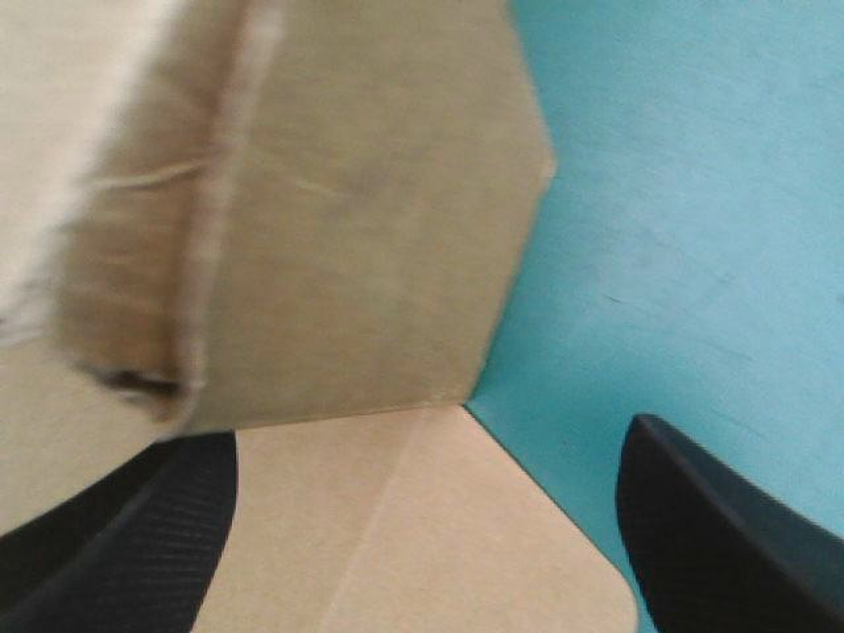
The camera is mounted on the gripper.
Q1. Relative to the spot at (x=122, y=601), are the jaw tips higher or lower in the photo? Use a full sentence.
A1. In the photo, the jaw tips appear higher than the spot at (x=122, y=601).

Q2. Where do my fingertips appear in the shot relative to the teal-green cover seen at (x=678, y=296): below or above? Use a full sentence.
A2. In the shot, the fingertips are below the teal-green cover seen at (x=678, y=296).

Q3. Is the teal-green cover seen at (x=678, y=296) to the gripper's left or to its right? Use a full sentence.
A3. With respect to the fingers, the teal-green cover is located on the right.

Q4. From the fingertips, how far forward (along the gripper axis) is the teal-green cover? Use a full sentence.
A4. In the pointing direction, the distance still to close between the jaws and the teal-green cover is 0.115 m.

